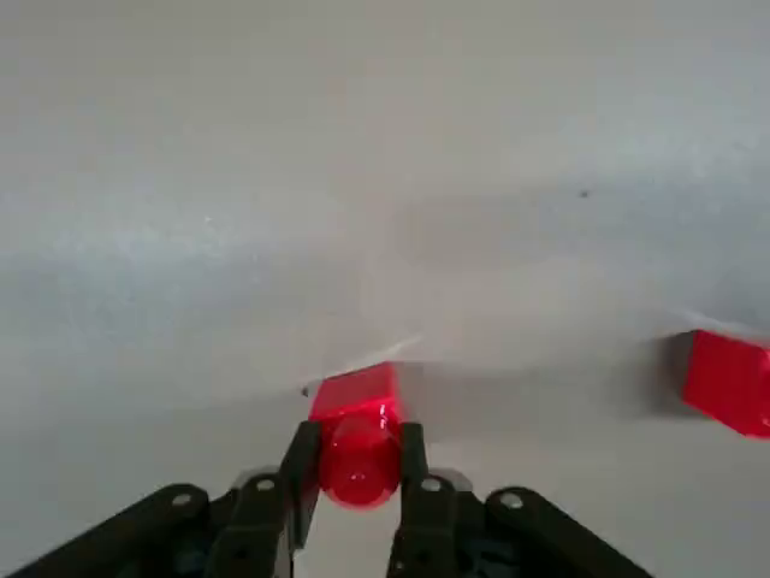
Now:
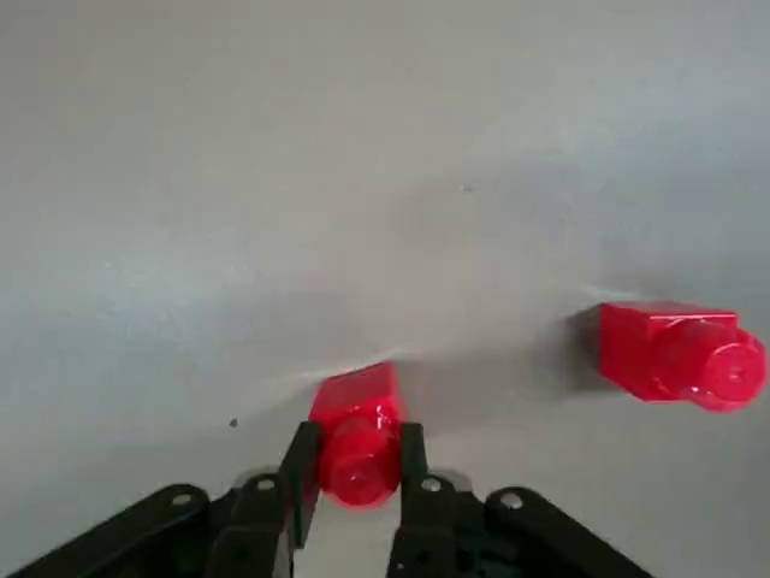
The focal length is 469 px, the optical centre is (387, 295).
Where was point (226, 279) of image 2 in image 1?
[321, 249]
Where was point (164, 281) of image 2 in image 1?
[257, 241]
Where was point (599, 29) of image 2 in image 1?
[748, 50]
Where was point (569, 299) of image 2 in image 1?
[664, 321]
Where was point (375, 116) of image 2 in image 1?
[501, 106]
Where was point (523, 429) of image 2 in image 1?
[594, 443]
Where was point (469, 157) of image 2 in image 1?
[589, 163]
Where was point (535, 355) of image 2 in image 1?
[620, 372]
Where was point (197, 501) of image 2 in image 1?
on the gripper
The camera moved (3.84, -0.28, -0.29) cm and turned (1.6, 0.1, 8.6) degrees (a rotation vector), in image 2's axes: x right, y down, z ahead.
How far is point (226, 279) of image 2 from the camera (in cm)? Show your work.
Same point in image 1: (321, 249)
Lens distortion: small
Corrected for the turn = (321, 249) rotated by (-1.6, -0.1, -8.6) degrees = (315, 273)
Shift in x = 315 - 226 = 89 px
Pixels from centre = 315 - 387 = -72 px
Depth = (focal length * move right - pixels from centre * move ahead) / shift = (469 * 3.84 - (-72) * (-0.29)) / 89 = (1800.96 - 20.88) / 89 = 1780.08 / 89 = 20.0 cm
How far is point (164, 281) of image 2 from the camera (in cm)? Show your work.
Same point in image 1: (257, 241)
Lens distortion: small
Corrected for the turn = (257, 241) rotated by (-1.6, -0.1, -8.6) degrees = (251, 274)
Shift in x = 251 - 164 = 87 px
Pixels from centre = 251 - 387 = -136 px
Depth = (focal length * move right - pixels from centre * move ahead) / shift = (469 * 3.84 - (-136) * (-0.29)) / 87 = (1800.96 - 39.44) / 87 = 1761.52 / 87 = 20.2 cm
